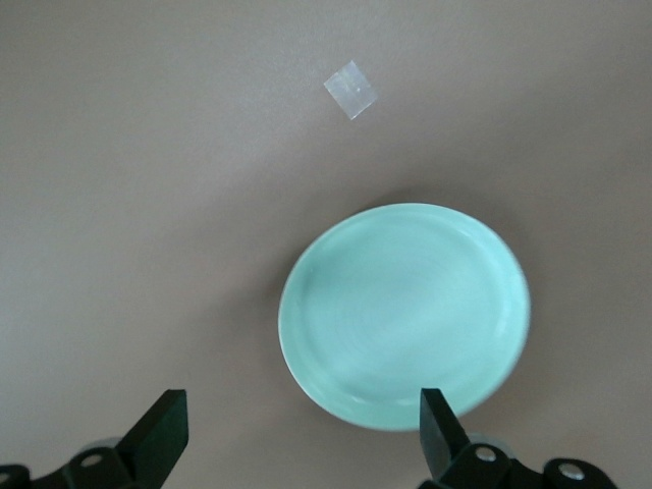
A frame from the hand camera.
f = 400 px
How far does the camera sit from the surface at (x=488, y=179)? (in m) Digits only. 0.277
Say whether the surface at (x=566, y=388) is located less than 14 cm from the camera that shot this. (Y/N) N
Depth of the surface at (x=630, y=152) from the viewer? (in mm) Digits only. 273
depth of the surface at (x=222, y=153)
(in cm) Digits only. 26.9
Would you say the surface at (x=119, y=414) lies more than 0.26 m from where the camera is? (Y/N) Y
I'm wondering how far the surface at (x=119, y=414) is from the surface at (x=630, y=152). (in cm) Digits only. 44.1
